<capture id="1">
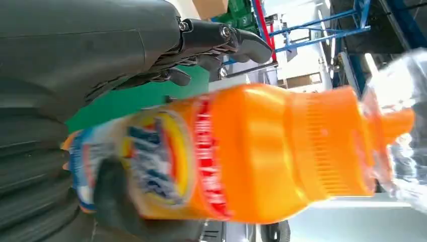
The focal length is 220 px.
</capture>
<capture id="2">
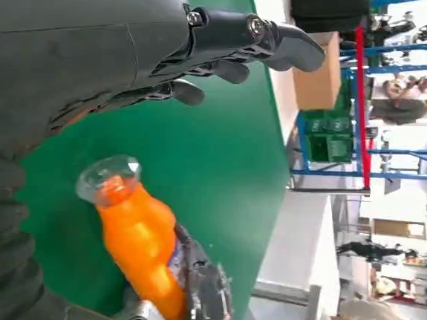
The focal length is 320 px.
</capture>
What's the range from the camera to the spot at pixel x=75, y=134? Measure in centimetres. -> 30.2
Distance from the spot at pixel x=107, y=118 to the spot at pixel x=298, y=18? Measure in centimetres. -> 77.1
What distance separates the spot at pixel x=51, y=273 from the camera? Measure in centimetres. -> 27.9
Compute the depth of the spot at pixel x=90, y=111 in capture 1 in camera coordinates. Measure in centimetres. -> 36.4
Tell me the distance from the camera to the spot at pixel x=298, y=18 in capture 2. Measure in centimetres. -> 91.1
